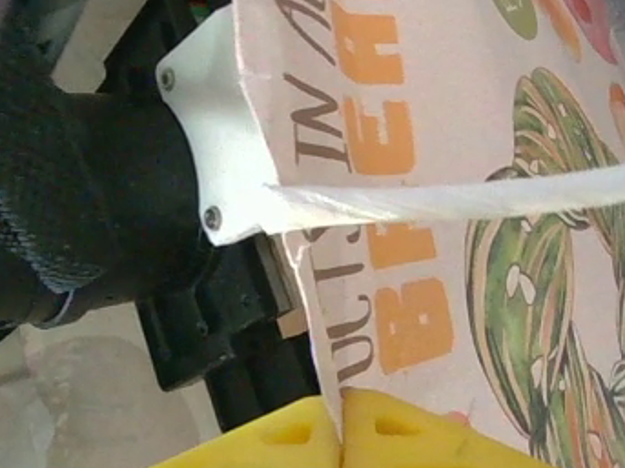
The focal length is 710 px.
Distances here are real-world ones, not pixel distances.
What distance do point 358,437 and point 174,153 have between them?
10.2 centimetres

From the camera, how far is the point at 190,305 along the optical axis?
185 mm

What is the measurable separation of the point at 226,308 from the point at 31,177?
0.230 ft

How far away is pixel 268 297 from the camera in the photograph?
17.6 cm

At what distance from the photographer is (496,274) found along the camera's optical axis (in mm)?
140

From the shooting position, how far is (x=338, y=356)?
97 millimetres

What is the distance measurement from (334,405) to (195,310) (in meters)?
0.10

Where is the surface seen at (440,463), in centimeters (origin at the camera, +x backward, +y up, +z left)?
(-7.4, -2.3, -1.3)

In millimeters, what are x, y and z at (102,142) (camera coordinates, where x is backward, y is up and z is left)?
(-154, 20, 45)

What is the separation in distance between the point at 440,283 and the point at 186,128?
7.7cm

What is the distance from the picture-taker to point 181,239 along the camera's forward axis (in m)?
0.17

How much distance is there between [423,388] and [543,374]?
0.05 m

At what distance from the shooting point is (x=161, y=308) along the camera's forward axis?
0.623 ft

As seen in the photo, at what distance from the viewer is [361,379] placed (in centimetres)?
10.1

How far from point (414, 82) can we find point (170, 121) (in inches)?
2.53

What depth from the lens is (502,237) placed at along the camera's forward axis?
0.14 m

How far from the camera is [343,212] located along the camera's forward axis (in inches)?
3.77

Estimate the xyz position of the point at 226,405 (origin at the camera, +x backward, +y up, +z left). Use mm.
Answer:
(-189, -44, 22)
